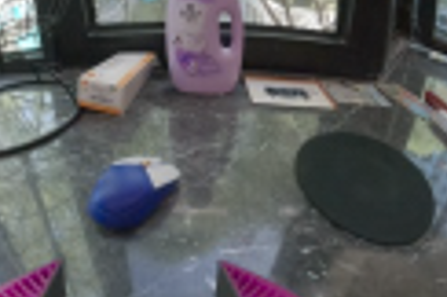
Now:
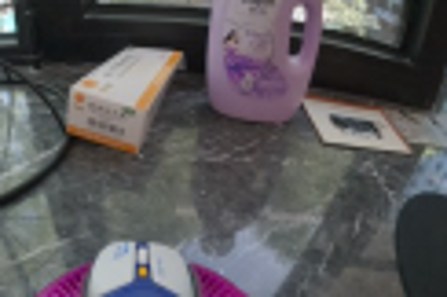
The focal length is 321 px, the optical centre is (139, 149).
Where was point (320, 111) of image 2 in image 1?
[258, 85]
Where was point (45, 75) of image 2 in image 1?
[64, 76]
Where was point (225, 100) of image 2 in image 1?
[181, 81]
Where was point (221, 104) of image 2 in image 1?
[180, 84]
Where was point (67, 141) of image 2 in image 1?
[79, 110]
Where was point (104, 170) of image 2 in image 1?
[100, 124]
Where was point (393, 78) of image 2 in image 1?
[331, 56]
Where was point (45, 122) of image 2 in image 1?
[65, 104]
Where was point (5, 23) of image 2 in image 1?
[33, 42]
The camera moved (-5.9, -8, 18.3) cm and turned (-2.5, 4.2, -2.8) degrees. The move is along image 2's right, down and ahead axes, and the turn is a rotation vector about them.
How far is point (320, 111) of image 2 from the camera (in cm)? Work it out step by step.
Match in image 1: (258, 85)
Lens distortion: too large to triangulate
Depth by eye ≈ 37.9 cm
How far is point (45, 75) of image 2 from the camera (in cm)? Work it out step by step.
Match in image 1: (64, 76)
Lens distortion: too large to triangulate
Depth by eye ≈ 43.7 cm
